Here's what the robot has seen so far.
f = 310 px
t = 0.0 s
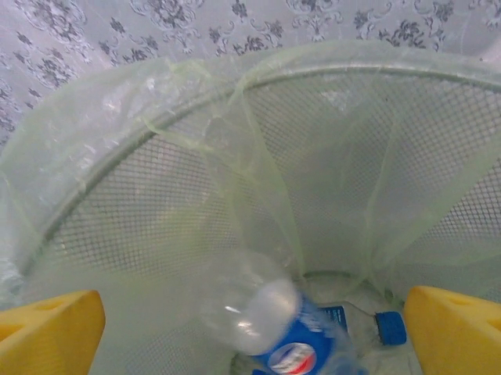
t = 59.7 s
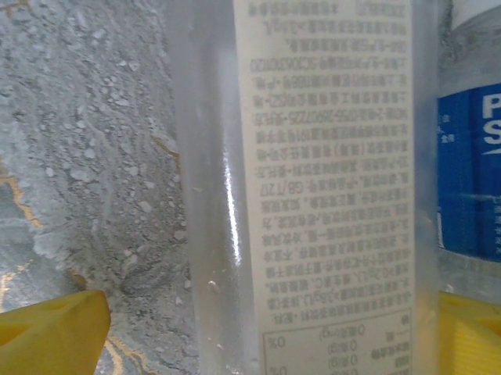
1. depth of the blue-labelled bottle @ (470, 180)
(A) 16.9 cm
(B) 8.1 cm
(B)
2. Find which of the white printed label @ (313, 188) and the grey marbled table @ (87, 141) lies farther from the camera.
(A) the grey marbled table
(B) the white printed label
(A)
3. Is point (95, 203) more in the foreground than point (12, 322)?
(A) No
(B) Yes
(A)
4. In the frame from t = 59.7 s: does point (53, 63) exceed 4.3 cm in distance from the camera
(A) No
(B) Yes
(B)
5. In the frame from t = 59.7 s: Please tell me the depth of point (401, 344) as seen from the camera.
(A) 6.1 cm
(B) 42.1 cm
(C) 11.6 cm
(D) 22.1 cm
(A)
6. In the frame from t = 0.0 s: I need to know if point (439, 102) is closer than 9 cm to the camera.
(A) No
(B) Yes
(A)
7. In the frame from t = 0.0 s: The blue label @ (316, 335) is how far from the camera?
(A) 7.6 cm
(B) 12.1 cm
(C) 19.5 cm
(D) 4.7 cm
(C)
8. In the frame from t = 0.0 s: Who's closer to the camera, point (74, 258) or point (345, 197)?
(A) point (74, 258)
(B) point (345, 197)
(A)
